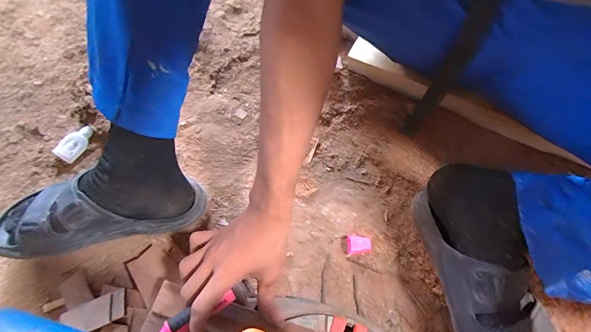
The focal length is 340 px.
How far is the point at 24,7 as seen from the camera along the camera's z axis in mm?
683

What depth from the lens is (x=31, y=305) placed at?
0.468 metres

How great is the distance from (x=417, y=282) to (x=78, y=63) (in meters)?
0.694

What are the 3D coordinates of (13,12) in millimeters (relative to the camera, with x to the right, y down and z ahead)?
(-565, -308, 680)

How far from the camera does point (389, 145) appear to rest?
0.561 metres

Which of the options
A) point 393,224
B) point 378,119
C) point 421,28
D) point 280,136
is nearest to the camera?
point 280,136

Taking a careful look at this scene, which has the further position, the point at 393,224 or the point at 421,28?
the point at 393,224

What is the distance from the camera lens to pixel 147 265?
18.25 inches

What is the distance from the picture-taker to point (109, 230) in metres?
0.458

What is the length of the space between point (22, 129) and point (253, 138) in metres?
0.401

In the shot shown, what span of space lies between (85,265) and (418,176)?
1.683 ft

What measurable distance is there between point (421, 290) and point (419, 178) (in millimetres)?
167

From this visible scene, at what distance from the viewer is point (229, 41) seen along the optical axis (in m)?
0.645

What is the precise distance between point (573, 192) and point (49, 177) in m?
0.719

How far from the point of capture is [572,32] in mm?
332

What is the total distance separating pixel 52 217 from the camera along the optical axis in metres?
0.437

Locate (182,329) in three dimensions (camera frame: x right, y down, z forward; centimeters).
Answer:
(-12.0, 17.3, 35.9)

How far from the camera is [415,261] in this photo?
1.602ft

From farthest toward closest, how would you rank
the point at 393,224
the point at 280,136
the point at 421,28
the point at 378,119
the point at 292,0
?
1. the point at 378,119
2. the point at 393,224
3. the point at 421,28
4. the point at 280,136
5. the point at 292,0

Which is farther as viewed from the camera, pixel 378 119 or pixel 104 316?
pixel 378 119

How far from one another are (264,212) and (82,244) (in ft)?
0.917

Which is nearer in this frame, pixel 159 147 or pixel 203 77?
pixel 159 147

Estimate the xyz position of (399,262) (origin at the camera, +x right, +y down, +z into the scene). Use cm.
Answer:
(15.0, 14.0, 49.2)
